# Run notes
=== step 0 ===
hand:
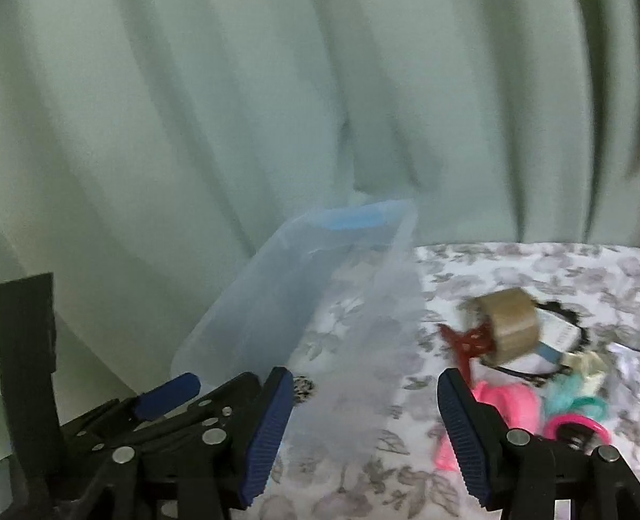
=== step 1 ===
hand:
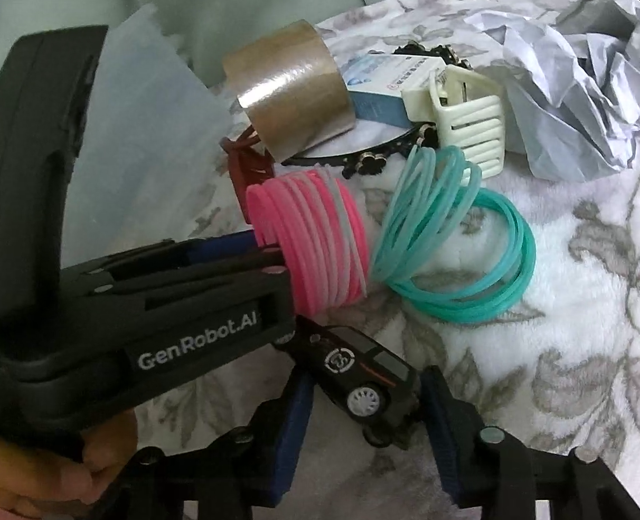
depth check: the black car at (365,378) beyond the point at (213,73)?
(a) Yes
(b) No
b
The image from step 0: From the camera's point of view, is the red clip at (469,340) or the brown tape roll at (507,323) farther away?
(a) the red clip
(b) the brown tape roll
a
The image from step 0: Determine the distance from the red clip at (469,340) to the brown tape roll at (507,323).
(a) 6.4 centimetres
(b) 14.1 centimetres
a
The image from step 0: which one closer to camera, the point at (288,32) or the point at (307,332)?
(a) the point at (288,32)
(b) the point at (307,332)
a
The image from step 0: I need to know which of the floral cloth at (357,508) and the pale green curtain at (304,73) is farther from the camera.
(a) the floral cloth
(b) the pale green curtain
b
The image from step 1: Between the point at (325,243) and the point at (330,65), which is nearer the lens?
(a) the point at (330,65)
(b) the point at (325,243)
b
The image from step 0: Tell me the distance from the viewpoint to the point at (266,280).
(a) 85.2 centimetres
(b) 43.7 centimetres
b
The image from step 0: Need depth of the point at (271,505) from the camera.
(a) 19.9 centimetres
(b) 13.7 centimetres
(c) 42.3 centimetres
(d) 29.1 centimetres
d
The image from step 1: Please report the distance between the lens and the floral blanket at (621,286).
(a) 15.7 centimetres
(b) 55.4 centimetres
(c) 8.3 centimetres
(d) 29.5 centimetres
c
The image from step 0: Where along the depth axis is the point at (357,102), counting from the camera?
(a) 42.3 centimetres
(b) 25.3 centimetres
a
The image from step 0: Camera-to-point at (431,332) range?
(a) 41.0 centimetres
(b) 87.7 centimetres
a
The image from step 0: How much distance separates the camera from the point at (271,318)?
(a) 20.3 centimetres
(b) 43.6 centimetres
b
